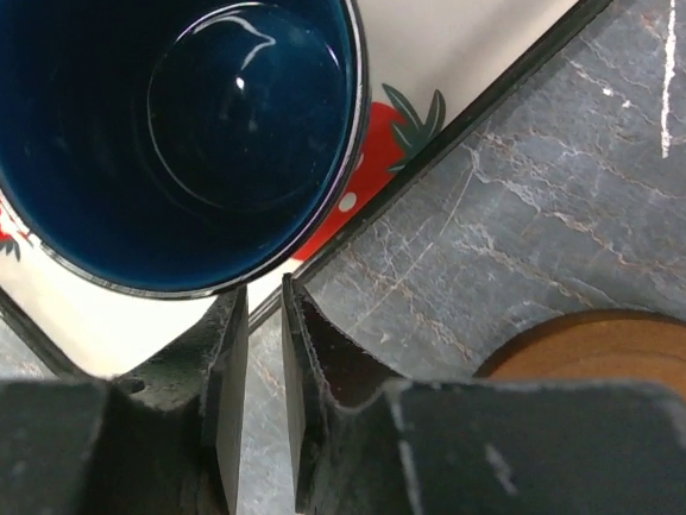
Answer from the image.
**Question:** Does the TCP fall short of the navy blue cup at (158, 115) after 90 millimeters along its heading? Yes or no?
**Answer:** No.

**Question:** Camera distance of the brown coaster at (599, 343)?
**Answer:** 170 millimeters.

**Question:** Gripper needs to go left or right to reach the brown coaster at (599, 343)?
**Answer:** Right.

**Question:** Looking at the image, does the navy blue cup at (158, 115) sit to the right of the end effector? Yes or no?
**Answer:** No.

